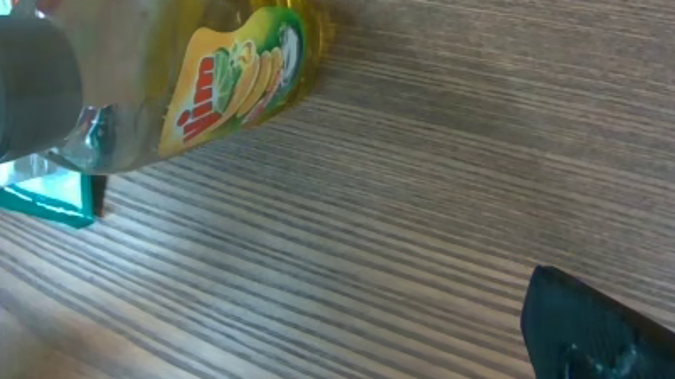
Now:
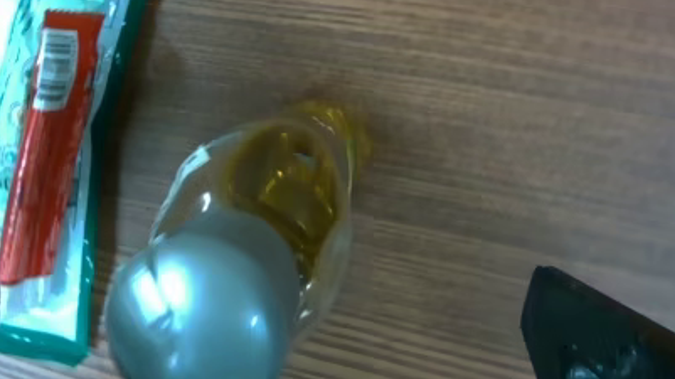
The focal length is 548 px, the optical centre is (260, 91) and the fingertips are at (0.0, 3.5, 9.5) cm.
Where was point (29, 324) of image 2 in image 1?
[42, 190]
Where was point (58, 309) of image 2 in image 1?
[63, 181]
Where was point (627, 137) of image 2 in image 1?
[614, 12]
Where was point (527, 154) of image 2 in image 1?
[499, 33]
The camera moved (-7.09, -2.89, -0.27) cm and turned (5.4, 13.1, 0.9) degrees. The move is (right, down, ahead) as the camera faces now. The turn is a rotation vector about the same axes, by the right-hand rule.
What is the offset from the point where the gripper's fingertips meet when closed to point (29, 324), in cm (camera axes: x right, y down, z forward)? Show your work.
Same point in image 1: (42, 190)
Lens distortion: small
With the camera's turn undone = (42, 190) rotated by (-5.4, -13.1, -0.9) degrees = (-126, 267)
Shift in x = -126 - 29 = -155 px
Pixels from centre = -126 - 260 = -386 px
Depth = (focal length * move right - pixels from centre * move ahead) / shift = (548 * (-7.09) - (-386) * (-0.27)) / (-155) = (-3885.32 - 104.22) / (-155) = -3989.54 / (-155) = 25.7 cm
Right of the camera ≈ -11.0 cm
Down from the camera ≈ 11.0 cm
Offset = (right, down, depth) - fingertips = (-11.0, 11.0, 25.7) - (0.0, 3.5, 9.5) = (-11.0, 7.5, 16.2) cm
If I closed now, would that point be between the fingertips? no
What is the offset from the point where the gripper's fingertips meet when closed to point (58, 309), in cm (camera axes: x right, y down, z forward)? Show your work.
Same point in image 1: (63, 181)
Lens distortion: small
With the camera's turn undone = (63, 181) rotated by (-5.4, -13.1, -0.9) degrees = (-99, 254)
Shift in x = -99 - 58 = -157 px
Pixels from centre = -99 - 260 = -359 px
Depth = (focal length * move right - pixels from centre * move ahead) / shift = (548 * (-7.09) - (-359) * (-0.27)) / (-157) = (-3885.32 - 96.93) / (-157) = -3982.25 / (-157) = 25.4 cm
Right of the camera ≈ -9.5 cm
Down from the camera ≈ 10.2 cm
Offset = (right, down, depth) - fingertips = (-9.5, 10.2, 25.4) - (0.0, 3.5, 9.5) = (-9.5, 6.7, 15.9) cm
If I closed now, would that point be between the fingertips? no
